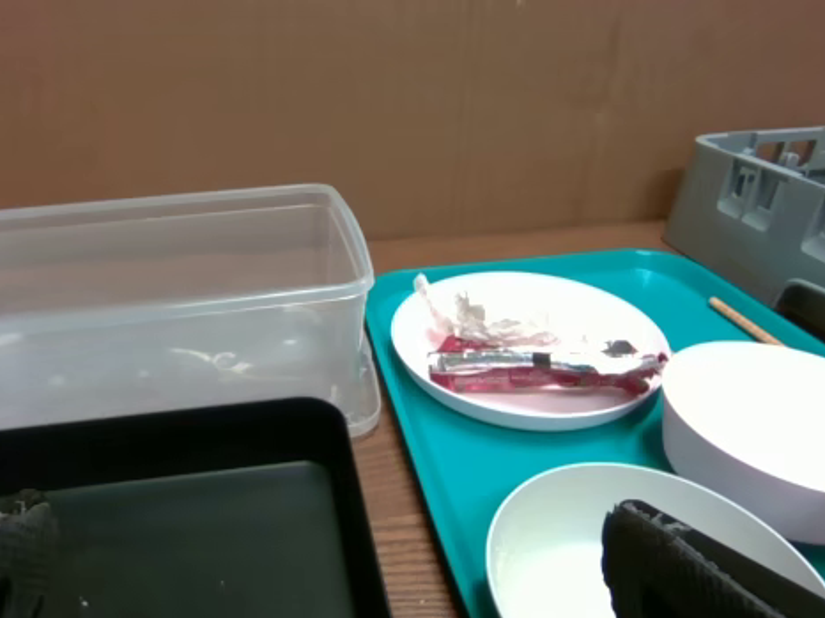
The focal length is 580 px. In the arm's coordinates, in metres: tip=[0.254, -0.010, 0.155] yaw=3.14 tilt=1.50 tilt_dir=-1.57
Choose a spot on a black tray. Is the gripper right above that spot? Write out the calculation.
Black tray: at (208, 496)
Where the gripper would land: below the image
Offset right in the image ≈ -0.072 m
Offset up in the image ≈ 0.160 m
Image right, in the arm's axes = (cos(yaw), sin(yaw)) = (cos(3.14), sin(3.14)) = (-1.000, 0.002)
Image up, in the arm's axes = (-sin(yaw), cos(yaw)) = (-0.002, -1.000)
Move = offset right × image right + offset up × image up = -0.072 × (-1.000, 0.002) + 0.160 × (-0.002, -1.000) = (0.072, -0.160) m
New position = tip + move = (0.254, -0.010) + (0.072, -0.160) = (0.326, -0.170) m
Length of the move = √(0.072² + (-0.160)²) = 0.175 m
Lined up (within 0.02 m)? 0.175 ≥ 0.02, so no
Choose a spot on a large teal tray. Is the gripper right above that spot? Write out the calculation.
Large teal tray: at (475, 459)
Where the gripper would land: below the image
Offset right in the image ≈ 0.079 m
Offset up in the image ≈ 0.182 m
Image right, in the arm's axes = (cos(yaw), sin(yaw)) = (cos(3.14), sin(3.14)) = (-1.000, 0.002)
Image up, in the arm's axes = (-sin(yaw), cos(yaw)) = (-0.002, -1.000)
Move = offset right × image right + offset up × image up = 0.079 × (-1.000, 0.002) + 0.182 × (-0.002, -1.000) = (-0.079, -0.182) m
New position = tip + move = (0.254, -0.010) + (-0.079, -0.182) = (0.175, -0.192) m
Length of the move = √((-0.079)² + (-0.182)²) = 0.198 m
Lined up (within 0.02 m)? 0.198 ≥ 0.02, so no
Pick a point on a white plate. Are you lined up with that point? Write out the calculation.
White plate: at (585, 310)
Where the gripper would land: below the image
Offset right in the image ≈ 0.193 m
Offset up in the image ≈ 0.327 m
Image right, in the arm's axes = (cos(yaw), sin(yaw)) = (cos(3.14), sin(3.14)) = (-1.000, 0.002)
Image up, in the arm's axes = (-sin(yaw), cos(yaw)) = (-0.002, -1.000)
Move = offset right × image right + offset up × image up = 0.193 × (-1.000, 0.002) + 0.327 × (-0.002, -1.000) = (-0.194, -0.327) m
New position = tip + move = (0.254, -0.010) + (-0.194, -0.327) = (0.060, -0.337) m
Length of the move = √((-0.194)² + (-0.327)²) = 0.380 m
Lined up (within 0.02 m)? 0.380 ≥ 0.02, so no
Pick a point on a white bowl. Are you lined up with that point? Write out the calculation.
White bowl: at (781, 418)
Where the gripper would land: below the image
Offset right in the image ≈ 0.252 m
Offset up in the image ≈ 0.187 m
Image right, in the arm's axes = (cos(yaw), sin(yaw)) = (cos(3.14), sin(3.14)) = (-1.000, 0.002)
Image up, in the arm's axes = (-sin(yaw), cos(yaw)) = (-0.002, -1.000)
Move = offset right × image right + offset up × image up = 0.252 × (-1.000, 0.002) + 0.187 × (-0.002, -1.000) = (-0.252, -0.186) m
New position = tip + move = (0.254, -0.010) + (-0.252, -0.186) = (0.002, -0.196) m
Length of the move = √((-0.252)² + (-0.186)²) = 0.313 m
Lined up (within 0.02 m)? 0.313 ≥ 0.02, so no
